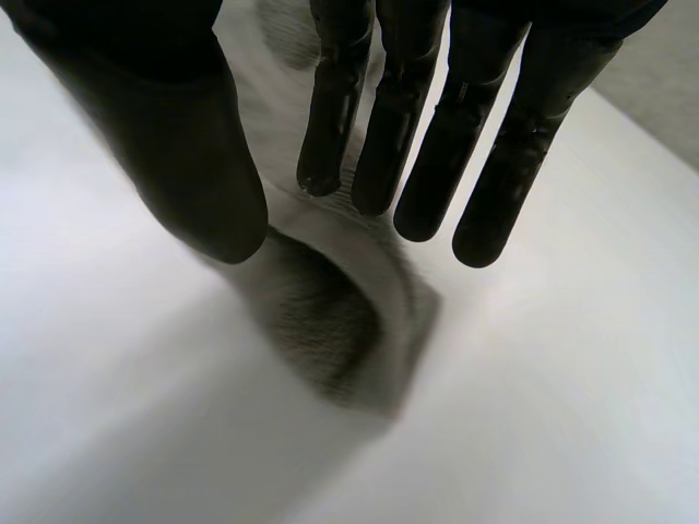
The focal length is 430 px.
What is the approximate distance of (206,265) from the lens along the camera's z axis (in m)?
0.305

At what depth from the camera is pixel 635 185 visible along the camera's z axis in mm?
510

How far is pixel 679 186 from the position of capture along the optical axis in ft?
1.778

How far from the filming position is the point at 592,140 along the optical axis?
0.533 metres

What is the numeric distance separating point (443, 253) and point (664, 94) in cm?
45.7

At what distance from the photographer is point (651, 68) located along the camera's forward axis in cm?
57.5

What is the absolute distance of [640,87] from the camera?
0.591 m

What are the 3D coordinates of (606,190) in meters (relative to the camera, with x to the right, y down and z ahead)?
(0.296, -0.077, 0.485)

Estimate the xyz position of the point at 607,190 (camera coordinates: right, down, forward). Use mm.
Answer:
(298, -77, 485)

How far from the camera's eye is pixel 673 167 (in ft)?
1.856

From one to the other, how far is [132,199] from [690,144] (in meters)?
0.686

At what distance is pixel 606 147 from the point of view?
0.534m

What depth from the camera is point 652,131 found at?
0.598m

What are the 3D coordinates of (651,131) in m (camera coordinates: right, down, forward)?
(0.430, -0.179, 0.599)
